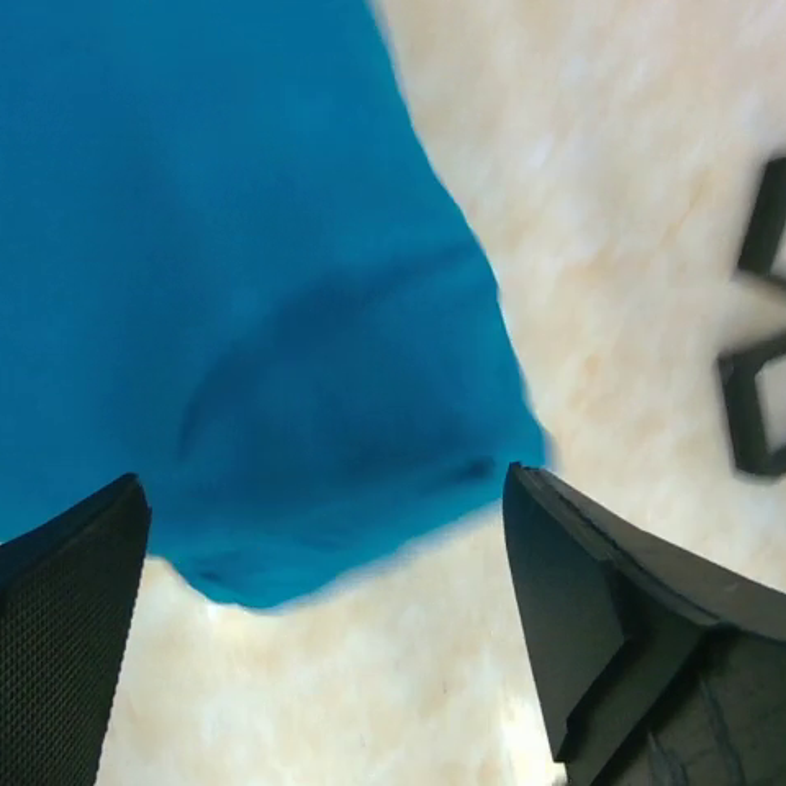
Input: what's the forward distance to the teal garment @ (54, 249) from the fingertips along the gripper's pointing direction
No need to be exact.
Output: 12 centimetres
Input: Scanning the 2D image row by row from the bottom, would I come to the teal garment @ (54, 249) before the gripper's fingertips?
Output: no
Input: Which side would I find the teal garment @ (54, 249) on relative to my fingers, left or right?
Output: left
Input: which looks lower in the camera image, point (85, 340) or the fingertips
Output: the fingertips
